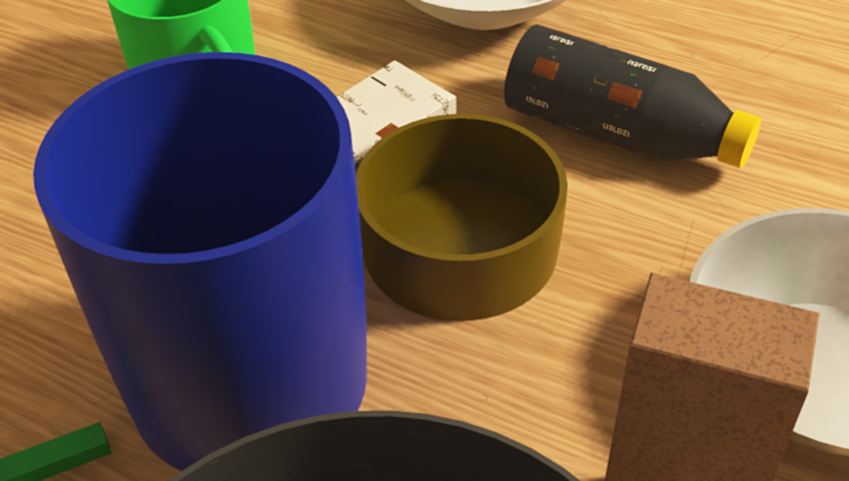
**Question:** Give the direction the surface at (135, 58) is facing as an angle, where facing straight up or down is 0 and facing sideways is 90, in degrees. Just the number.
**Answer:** 88

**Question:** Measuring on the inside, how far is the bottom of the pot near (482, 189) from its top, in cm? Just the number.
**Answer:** 4.4

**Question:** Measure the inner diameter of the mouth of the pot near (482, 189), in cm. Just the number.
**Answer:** 10.1

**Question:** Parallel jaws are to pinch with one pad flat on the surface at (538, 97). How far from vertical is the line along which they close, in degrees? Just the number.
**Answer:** 83

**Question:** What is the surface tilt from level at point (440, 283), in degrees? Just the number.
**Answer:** 89

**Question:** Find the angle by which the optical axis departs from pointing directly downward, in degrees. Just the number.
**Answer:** 44

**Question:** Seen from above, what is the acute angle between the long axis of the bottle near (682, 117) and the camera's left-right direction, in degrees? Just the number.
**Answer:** 31

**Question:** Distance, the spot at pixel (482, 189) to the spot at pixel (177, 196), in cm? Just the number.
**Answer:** 18.2

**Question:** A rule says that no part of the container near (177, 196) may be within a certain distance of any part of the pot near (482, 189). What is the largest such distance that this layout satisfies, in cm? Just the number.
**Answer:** 2.2

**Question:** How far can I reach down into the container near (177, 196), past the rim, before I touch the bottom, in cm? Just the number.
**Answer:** 14.3

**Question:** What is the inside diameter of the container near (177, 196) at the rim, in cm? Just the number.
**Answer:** 11.3

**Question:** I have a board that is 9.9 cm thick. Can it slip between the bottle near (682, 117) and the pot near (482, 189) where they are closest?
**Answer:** No.

